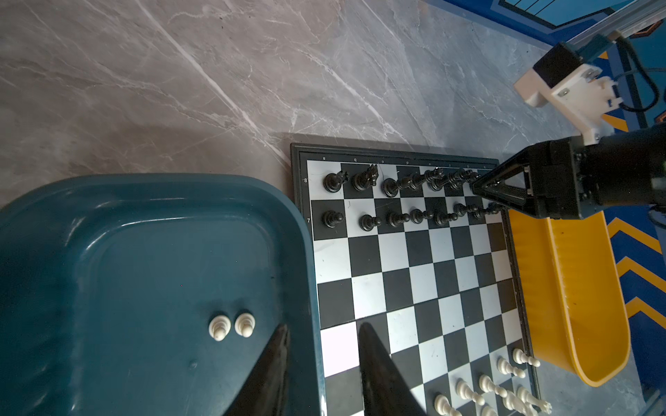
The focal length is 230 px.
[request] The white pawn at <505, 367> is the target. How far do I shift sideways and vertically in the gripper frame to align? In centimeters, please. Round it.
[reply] 22 cm to the right; 20 cm down
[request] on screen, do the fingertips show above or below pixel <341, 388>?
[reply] above
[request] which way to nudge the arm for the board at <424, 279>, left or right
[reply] right
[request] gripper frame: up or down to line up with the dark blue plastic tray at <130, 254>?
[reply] down
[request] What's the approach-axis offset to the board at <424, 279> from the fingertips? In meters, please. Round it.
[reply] 0.13 m
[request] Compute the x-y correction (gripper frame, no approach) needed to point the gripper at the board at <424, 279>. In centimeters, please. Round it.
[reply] 11 cm to the right; 10 cm down
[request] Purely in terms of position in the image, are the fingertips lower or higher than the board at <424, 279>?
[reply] lower
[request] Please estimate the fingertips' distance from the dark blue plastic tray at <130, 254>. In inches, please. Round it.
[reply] 6 in
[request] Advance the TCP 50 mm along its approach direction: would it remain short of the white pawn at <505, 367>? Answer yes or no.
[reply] yes
